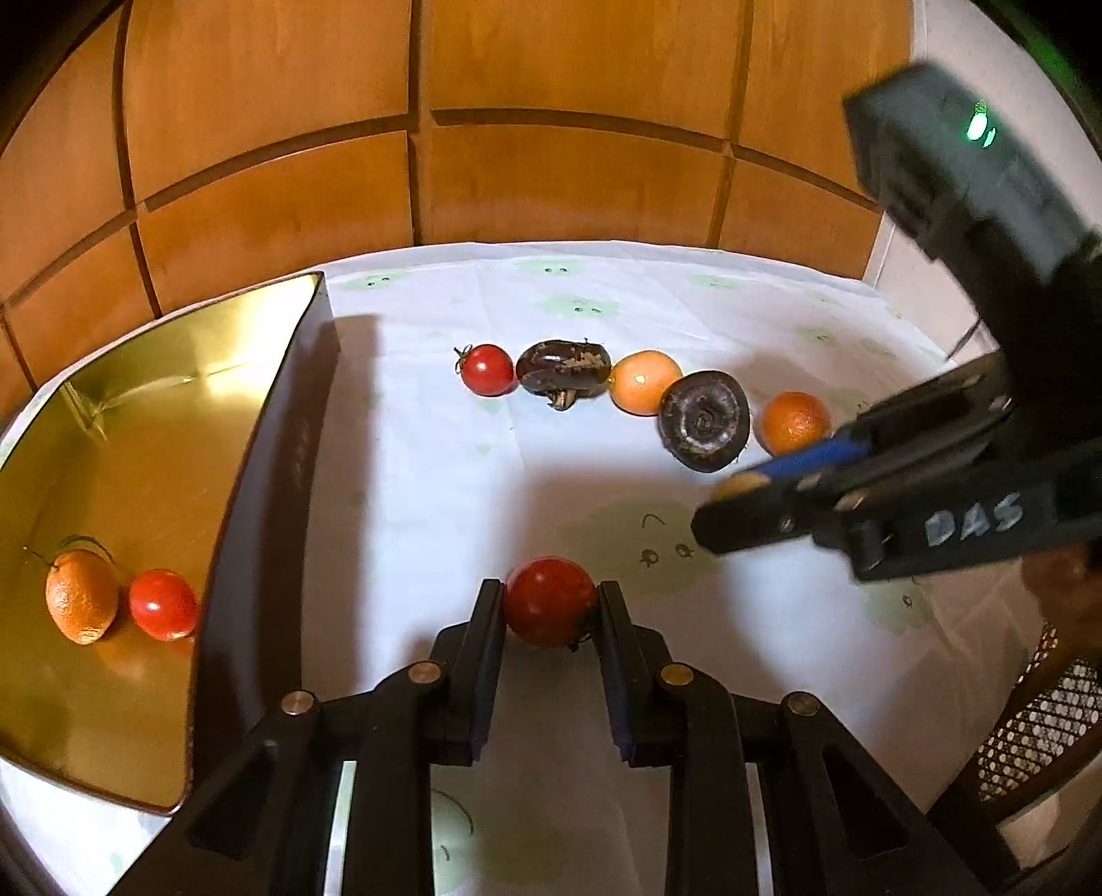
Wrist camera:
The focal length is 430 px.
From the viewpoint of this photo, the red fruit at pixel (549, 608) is 10.5 centimetres away.
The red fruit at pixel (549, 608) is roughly 2.4 centimetres across.
